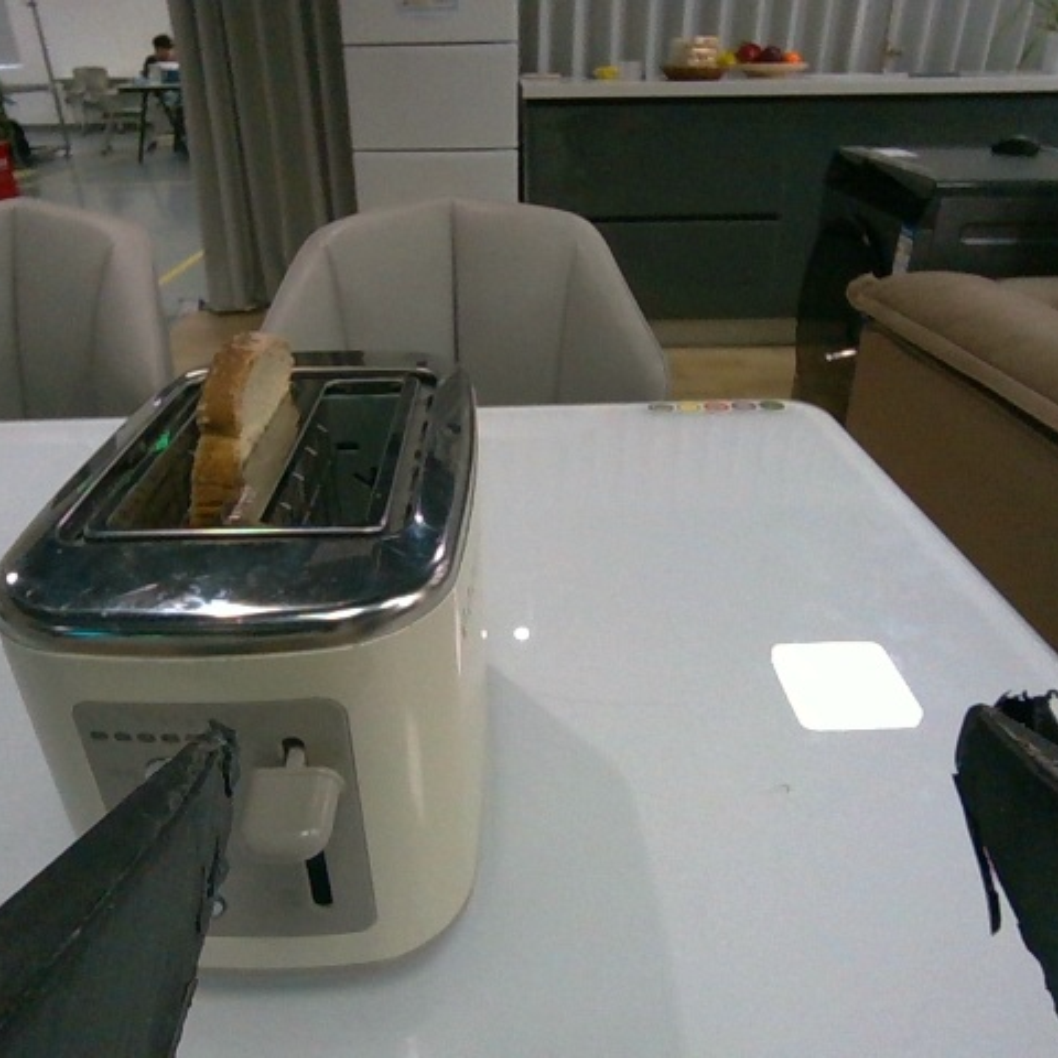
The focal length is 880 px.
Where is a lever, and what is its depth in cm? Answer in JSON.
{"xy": [294, 805], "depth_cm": 25.3}
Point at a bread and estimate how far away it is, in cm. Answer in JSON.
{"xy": [239, 422], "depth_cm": 32.8}
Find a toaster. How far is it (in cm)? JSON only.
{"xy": [256, 664], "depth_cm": 25.3}
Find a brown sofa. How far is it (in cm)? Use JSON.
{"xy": [1039, 375], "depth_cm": 116.9}
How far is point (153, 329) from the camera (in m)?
0.990
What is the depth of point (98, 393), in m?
1.007
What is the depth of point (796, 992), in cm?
34.8
